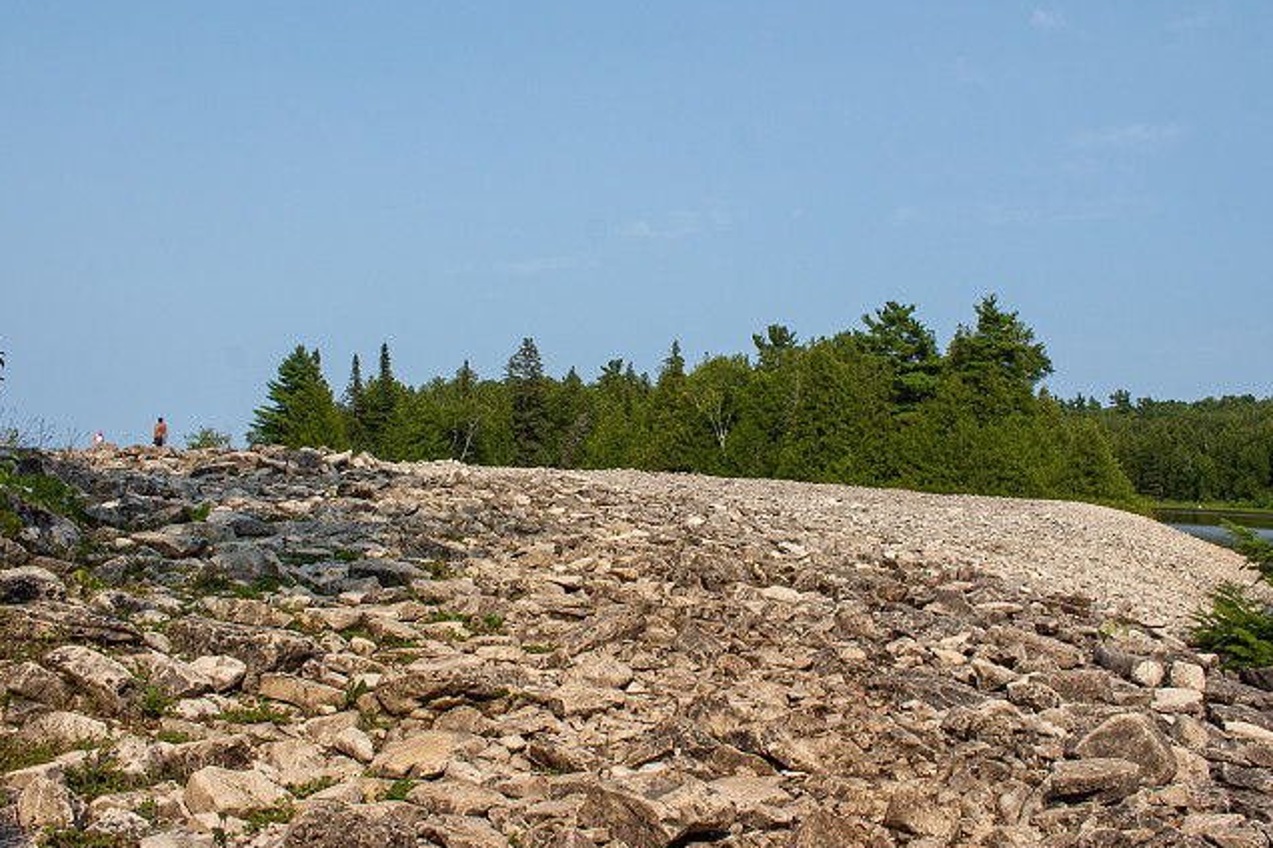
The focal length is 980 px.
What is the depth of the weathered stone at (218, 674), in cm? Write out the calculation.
Opposite edges: (191, 668), (247, 666)
Real size ≈ 35.6 cm
Size in the image = √((247 − 191)² + (668 − 666)²) = 56 px
Depth = focal length × real size / size in the image = 980 × 35.6 / 56 = 623.0 cm
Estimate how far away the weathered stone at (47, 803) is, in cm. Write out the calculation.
Opposite edges: (17, 804), (84, 804)
Real size ≈ 29.8 cm
Size in the image = 84 − 17 = 67 px
Depth = focal length × real size / size in the image = 980 × 29.8 / 67 = 435.9 cm
